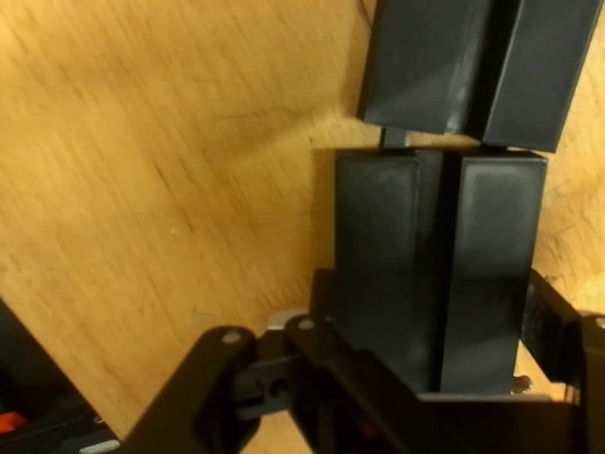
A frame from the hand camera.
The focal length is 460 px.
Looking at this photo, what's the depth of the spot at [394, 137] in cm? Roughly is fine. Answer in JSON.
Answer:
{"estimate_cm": 15}
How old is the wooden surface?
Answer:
I can't tell the wooden surface's age from a photo.
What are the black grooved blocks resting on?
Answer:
The black grooved blocks are on a wooden surface.
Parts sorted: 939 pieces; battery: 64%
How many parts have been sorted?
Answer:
939 pieces.
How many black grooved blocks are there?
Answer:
Two.
